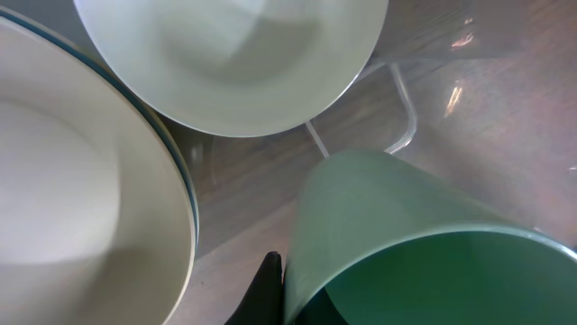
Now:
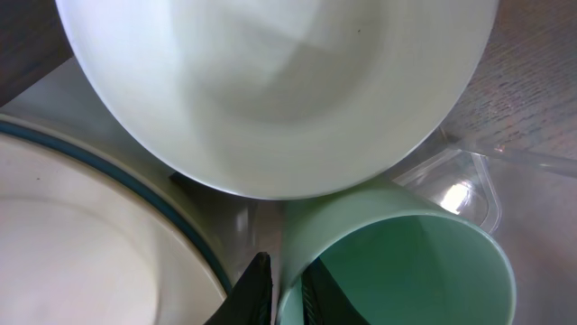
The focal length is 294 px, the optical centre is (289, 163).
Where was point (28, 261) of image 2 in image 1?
out of view
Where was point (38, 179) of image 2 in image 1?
out of view
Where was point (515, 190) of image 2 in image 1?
[427, 103]
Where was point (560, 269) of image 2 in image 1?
[465, 174]
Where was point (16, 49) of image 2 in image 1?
out of view
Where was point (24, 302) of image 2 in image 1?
out of view
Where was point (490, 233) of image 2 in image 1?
[409, 142]
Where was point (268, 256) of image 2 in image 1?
on the gripper
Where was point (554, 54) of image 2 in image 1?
out of view
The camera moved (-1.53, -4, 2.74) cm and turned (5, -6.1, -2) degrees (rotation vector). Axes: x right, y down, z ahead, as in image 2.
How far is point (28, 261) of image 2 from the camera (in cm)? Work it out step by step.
Same point in image 1: out of view, so can't triangulate
Depth by eye ≈ 14.0 cm
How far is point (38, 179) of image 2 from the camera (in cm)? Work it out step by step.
Same point in image 1: out of view, so can't triangulate
Depth by eye ≈ 12.1 cm
